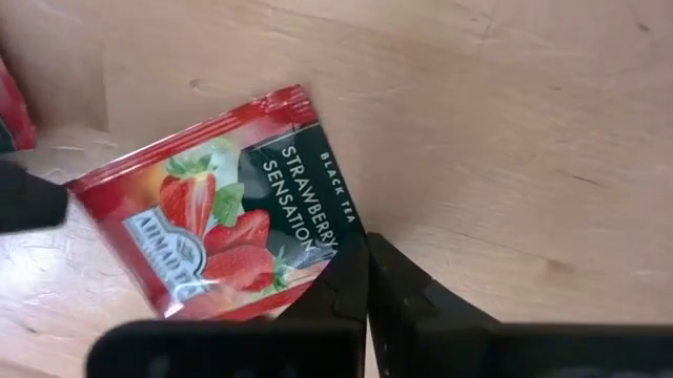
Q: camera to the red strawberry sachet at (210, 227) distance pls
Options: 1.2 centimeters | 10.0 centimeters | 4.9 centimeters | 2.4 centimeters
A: 10.0 centimeters
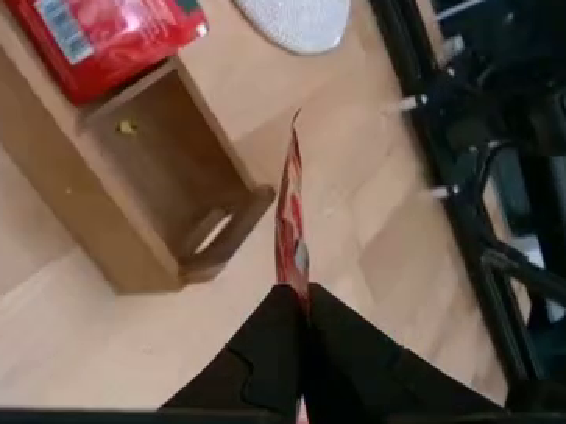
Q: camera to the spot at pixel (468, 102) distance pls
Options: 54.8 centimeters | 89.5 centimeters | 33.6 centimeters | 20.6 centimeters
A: 54.8 centimeters
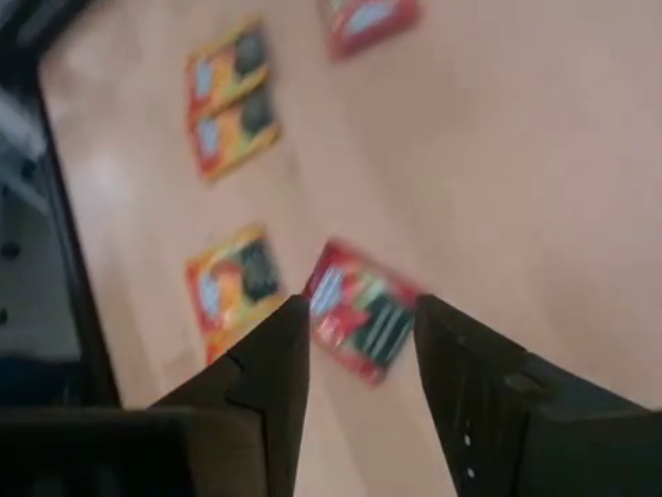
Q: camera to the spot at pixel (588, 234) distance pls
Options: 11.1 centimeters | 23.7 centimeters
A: 23.7 centimeters
